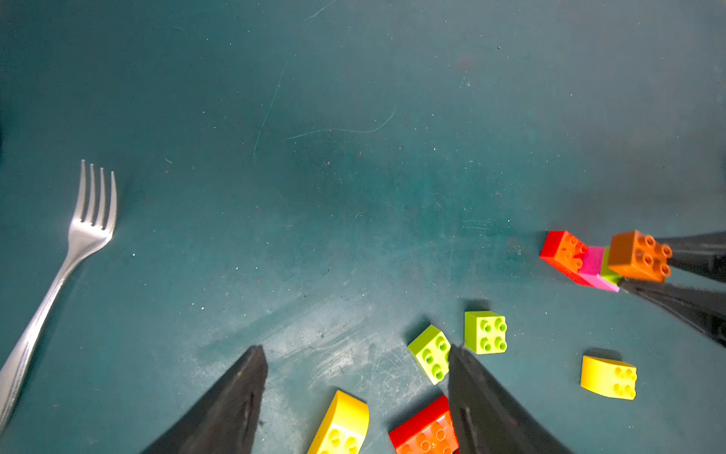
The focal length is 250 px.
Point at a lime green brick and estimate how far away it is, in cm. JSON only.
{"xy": [429, 347], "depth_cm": 22.6}
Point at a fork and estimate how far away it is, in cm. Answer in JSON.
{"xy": [89, 235], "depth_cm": 18.4}
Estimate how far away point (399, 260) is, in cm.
24.0
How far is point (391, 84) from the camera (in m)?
0.249
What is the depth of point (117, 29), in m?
0.200
